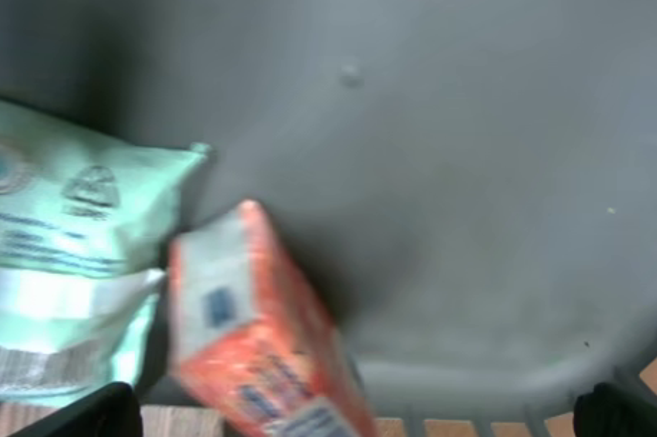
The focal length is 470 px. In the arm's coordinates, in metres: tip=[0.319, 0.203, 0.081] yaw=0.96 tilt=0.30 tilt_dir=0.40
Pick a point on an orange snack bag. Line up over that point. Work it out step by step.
Orange snack bag: at (257, 347)
Where the gripper would land: (310, 237)
Offset right in the picture ≈ -0.019 m
Offset up in the picture ≈ 0.009 m (measured in the arm's xy plane; from this camera angle, the point appears below the landing spot)
Picture right, in the arm's axes = (cos(yaw), sin(yaw)) = (cos(0.96), sin(0.96)) = (0.574, 0.819)
Picture up, in the arm's axes = (-sin(yaw), cos(yaw)) = (-0.819, 0.574)
Move = offset right × picture right + offset up × picture up = -0.019 × (0.574, 0.819) + 0.009 × (-0.819, 0.574) = (-0.018, -0.010) m
Target = tip + move = (0.319, 0.203) + (-0.018, -0.010) = (0.301, 0.193) m
Length of the move = √((-0.018)² + (-0.010)²) = 0.021 m
Lined up to begin with (within 0.02 m)? 0.021 ≥ 0.02, so no
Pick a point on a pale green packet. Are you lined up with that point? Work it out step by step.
Pale green packet: at (38, 197)
Where the gripper would land: (310, 237)
Offset right in the picture ≈ -0.058 m
Offset up in the picture ≈ 0.035 m
Picture right, in the arm's axes = (cos(yaw), sin(yaw)) = (cos(0.96), sin(0.96)) = (0.574, 0.819)
Picture up, in the arm's axes = (-sin(yaw), cos(yaw)) = (-0.819, 0.574)
Move = offset right × picture right + offset up × picture up = -0.058 × (0.574, 0.819) + 0.035 × (-0.819, 0.574) = (-0.062, -0.027) m
Target = tip + move = (0.319, 0.203) + (-0.062, -0.027) = (0.257, 0.176) m
Length of the move = √((-0.062)² + (-0.027)²) = 0.068 m
Lined up (within 0.02 m)? 0.068 ≥ 0.02, so no
